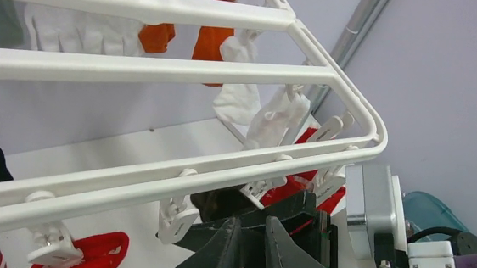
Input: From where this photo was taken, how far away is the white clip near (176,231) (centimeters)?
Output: 24.0 centimetres
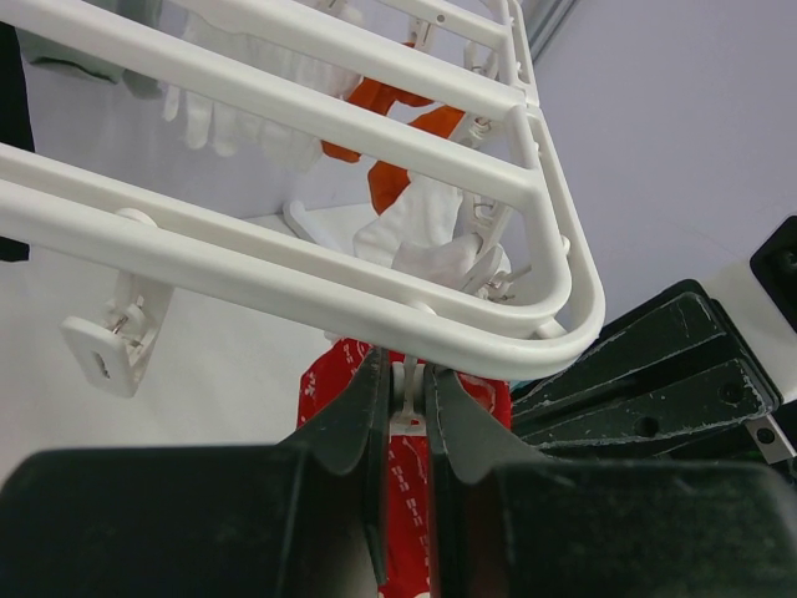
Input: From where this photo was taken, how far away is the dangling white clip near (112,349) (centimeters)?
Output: 13.5 centimetres
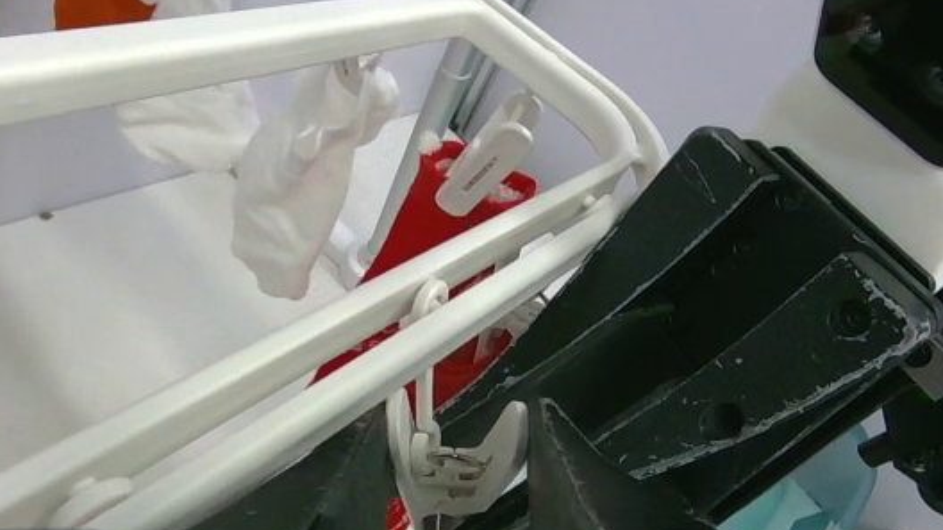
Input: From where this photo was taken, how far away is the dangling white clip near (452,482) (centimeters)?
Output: 15.6 centimetres
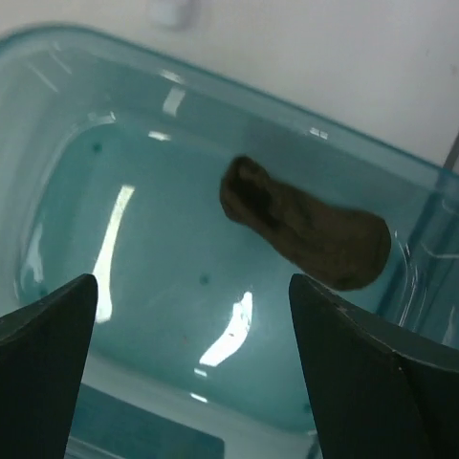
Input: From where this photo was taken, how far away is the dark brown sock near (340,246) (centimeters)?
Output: 25.7 centimetres
